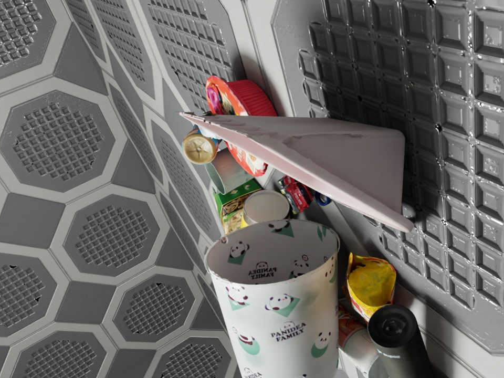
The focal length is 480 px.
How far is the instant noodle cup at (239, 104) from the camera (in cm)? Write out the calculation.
Edges: (214, 75), (260, 176)
Real size ≈ 19.7 cm
Size in the image = sqrt((260 - 214)^2 + (176 - 75)^2) = 111 px
Depth = focal length * real size / size in the image = 480 * 19.7 / 111 = 85.2 cm
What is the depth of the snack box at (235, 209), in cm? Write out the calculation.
Edges: (217, 206), (262, 188)
Real size ≈ 11.3 cm
Size in the image = sqrt((262 - 217)^2 + (206 - 188)^2) = 48 px
Depth = focal length * real size / size in the image = 480 * 11.3 / 48 = 113.0 cm
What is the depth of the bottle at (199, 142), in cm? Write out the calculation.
Edges: (184, 138), (216, 156)
Real size ≈ 7.4 cm
Size in the image = sqrt((216 - 184)^2 + (156 - 138)^2) = 37 px
Depth = focal length * real size / size in the image = 480 * 7.4 / 37 = 96.0 cm
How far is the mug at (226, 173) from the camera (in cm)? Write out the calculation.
Edges: (218, 150), (247, 181)
Real size ≈ 8.7 cm
Size in the image = sqrt((247 - 218)^2 + (181 - 150)^2) = 42 px
Depth = focal length * real size / size in the image = 480 * 8.7 / 42 = 99.4 cm
